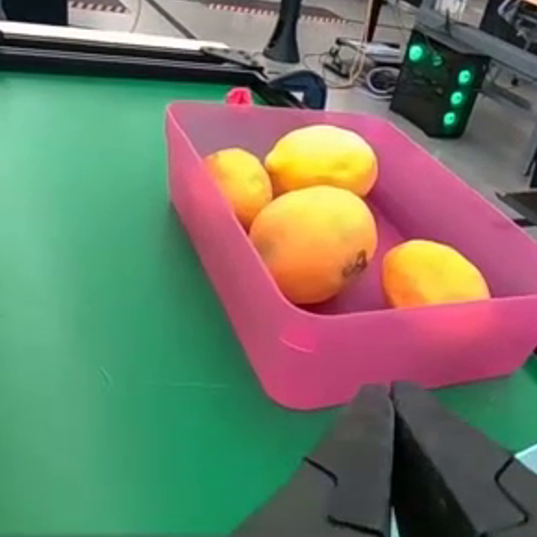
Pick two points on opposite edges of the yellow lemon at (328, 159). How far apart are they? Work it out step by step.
Actual size ≈ 8.4 cm
Endpoints: (267, 157), (376, 162)
Apparent size = sqrt((376 - 267)^2 + (162 - 157)^2) = 109 px
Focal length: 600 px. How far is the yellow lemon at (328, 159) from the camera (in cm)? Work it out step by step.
Depth = focal length * actual size / apparent size = 600 * 8.4 / 109 = 46.2 cm
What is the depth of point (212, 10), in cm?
409.1
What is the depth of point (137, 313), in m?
0.339
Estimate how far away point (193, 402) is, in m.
0.294
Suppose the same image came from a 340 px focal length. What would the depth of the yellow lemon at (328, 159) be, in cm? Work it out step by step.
Depth = focal length * actual size / apparent size = 340 * 8.4 / 109 = 26.2 cm
